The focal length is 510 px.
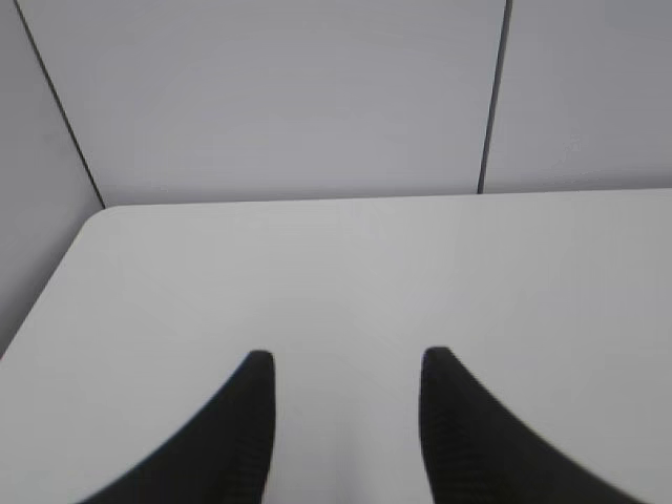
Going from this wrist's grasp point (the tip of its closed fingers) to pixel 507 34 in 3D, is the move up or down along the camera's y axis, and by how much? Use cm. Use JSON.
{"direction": "up", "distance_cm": 21.0}

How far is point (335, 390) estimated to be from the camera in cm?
37.1

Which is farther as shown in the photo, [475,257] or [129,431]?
[475,257]

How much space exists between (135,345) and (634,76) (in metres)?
0.49

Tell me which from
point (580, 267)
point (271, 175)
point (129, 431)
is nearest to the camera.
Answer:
point (129, 431)

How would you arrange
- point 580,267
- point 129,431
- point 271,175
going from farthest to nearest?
point 271,175 → point 580,267 → point 129,431

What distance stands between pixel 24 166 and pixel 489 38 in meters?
0.43

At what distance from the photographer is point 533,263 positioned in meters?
0.46

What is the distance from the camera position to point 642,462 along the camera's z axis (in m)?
0.31

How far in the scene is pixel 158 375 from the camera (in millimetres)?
392

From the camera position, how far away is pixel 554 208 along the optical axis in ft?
1.68

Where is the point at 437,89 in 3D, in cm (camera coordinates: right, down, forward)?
(9.5, -13.7, 48.8)

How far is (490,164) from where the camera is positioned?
537 millimetres

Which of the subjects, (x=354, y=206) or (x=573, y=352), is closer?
(x=573, y=352)

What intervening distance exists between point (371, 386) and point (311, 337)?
67mm

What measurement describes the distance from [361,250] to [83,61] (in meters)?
0.31

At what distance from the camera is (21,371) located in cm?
40.8

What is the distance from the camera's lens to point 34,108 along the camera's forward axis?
48.2 cm

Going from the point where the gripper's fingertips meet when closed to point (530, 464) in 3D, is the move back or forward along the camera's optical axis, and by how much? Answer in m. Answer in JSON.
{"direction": "back", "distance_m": 0.045}

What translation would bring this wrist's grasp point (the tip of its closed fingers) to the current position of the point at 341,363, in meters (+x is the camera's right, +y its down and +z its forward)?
(0.002, 0.062, 0.269)

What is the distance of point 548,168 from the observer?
0.54 m

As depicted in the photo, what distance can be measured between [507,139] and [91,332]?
0.42 metres

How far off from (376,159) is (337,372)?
24.3cm

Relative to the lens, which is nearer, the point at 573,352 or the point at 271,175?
the point at 573,352

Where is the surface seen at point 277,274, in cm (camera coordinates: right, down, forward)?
(-5.4, 3.6, 47.3)

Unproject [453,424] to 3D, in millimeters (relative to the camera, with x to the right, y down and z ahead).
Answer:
(21, 34, 93)

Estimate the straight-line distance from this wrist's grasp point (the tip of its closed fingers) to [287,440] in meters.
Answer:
0.25
